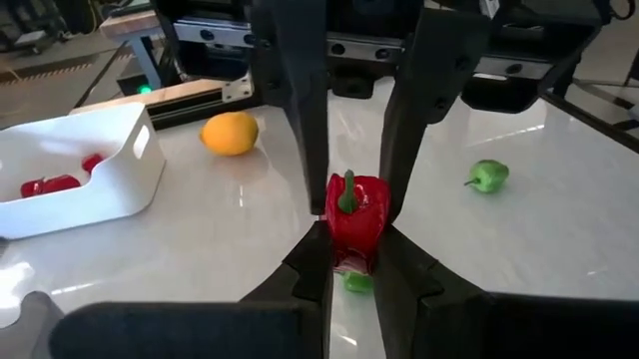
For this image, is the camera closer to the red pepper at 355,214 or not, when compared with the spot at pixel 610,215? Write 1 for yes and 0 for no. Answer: 1
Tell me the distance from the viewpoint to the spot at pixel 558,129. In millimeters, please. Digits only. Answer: 390
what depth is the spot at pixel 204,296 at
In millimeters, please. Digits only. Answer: 286
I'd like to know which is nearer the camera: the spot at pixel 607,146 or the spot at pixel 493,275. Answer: spot at pixel 493,275
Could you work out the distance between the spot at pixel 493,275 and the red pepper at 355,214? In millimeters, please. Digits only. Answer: 223
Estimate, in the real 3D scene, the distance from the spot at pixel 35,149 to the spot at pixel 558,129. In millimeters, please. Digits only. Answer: 676
